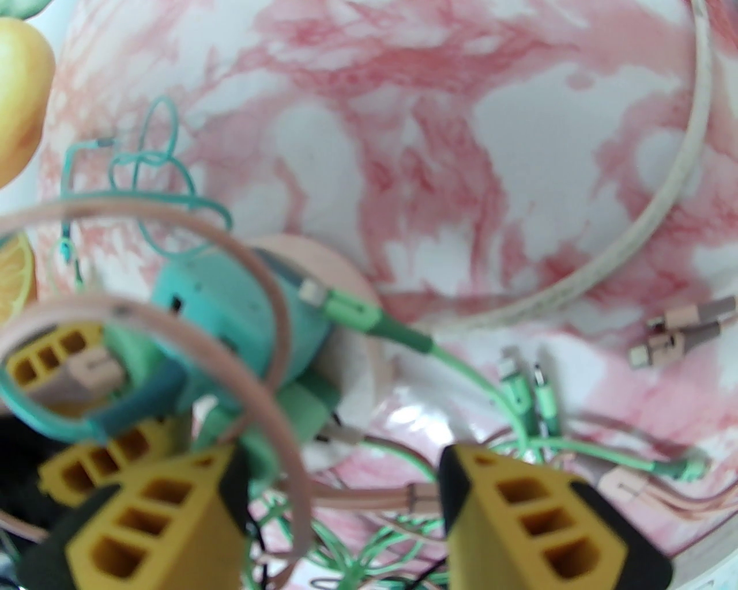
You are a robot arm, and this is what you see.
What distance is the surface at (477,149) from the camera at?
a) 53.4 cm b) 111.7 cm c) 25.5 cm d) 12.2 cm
d)
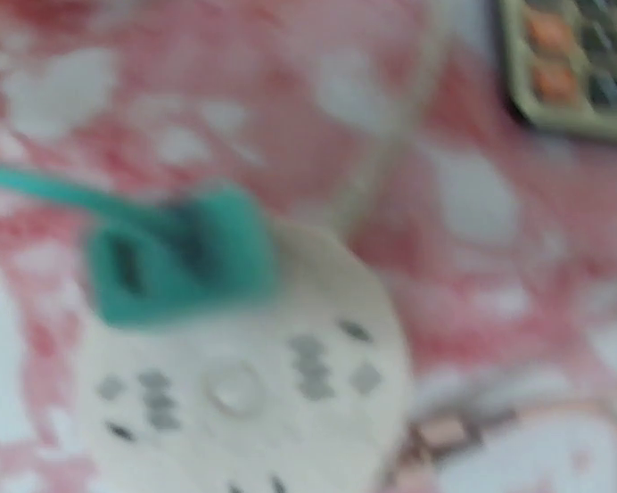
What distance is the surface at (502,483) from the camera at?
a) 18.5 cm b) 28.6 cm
a)
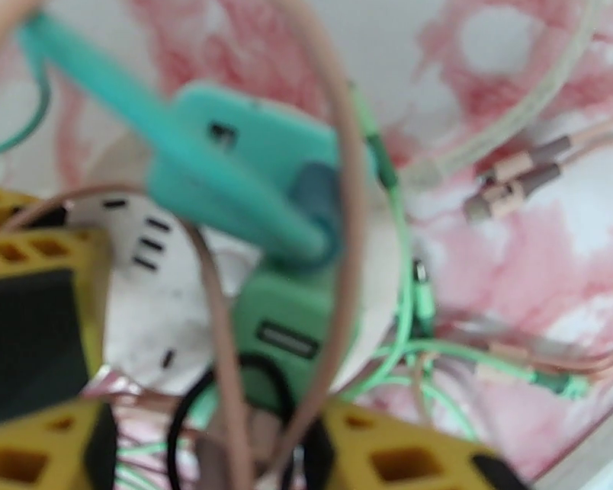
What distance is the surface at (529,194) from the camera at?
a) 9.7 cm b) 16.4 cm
b)
